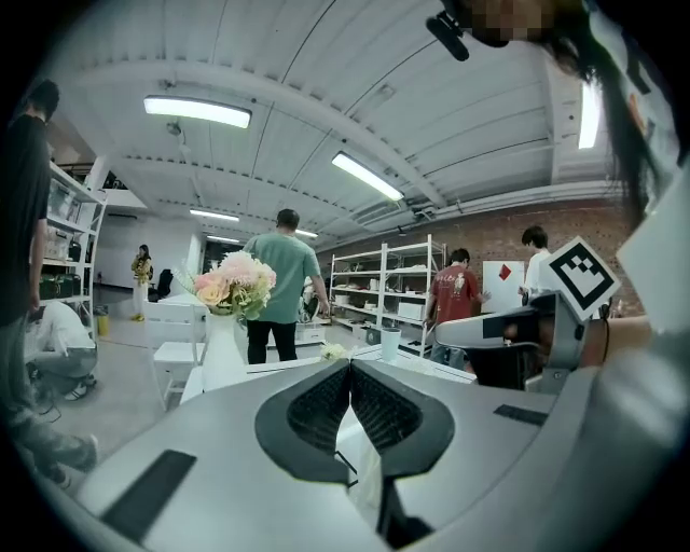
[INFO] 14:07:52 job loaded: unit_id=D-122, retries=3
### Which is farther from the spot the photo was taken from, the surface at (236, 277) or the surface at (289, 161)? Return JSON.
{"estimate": "surface at (289, 161)"}

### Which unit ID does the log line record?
D-122

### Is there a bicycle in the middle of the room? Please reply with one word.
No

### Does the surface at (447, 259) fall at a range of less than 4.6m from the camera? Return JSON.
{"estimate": true}

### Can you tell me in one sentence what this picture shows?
A fisheye view past a gripper's dark jaws shows a workshop-like room with several people, white shelves, and a vase of flowers on a table.

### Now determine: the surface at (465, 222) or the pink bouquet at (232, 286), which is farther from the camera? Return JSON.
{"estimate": "surface at (465, 222)"}

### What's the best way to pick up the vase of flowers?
Grip the vase gently, keeping it upright.

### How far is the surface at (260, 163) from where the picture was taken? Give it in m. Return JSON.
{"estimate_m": 2.14}

